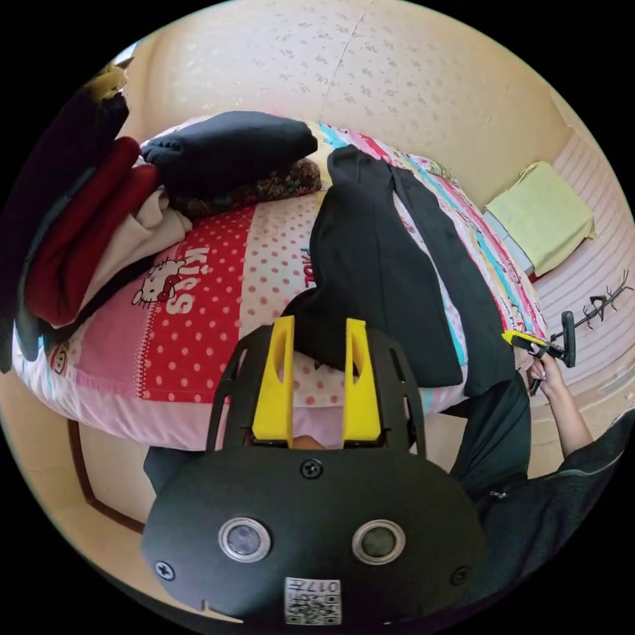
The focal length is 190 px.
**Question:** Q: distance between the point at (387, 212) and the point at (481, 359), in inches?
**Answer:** 16.8 inches.

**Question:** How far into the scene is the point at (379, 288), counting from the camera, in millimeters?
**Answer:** 296 millimeters.

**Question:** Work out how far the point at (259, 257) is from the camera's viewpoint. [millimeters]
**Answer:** 266 millimeters.

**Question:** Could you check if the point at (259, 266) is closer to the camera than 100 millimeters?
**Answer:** No.

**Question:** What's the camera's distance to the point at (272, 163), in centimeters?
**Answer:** 24.0 centimeters.

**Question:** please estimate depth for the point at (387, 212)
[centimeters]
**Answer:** 42.8 centimeters.

